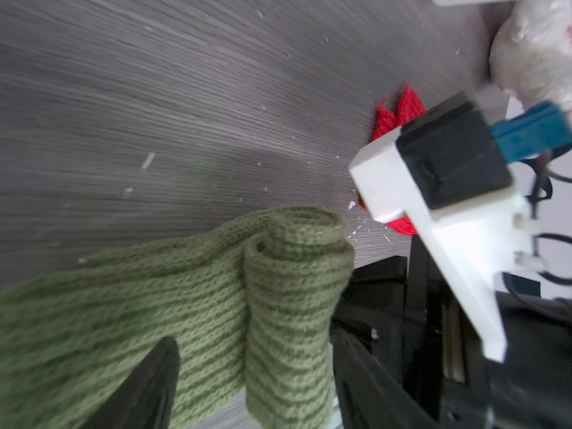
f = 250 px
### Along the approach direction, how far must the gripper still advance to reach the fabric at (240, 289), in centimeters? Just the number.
3.6

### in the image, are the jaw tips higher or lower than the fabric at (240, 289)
lower

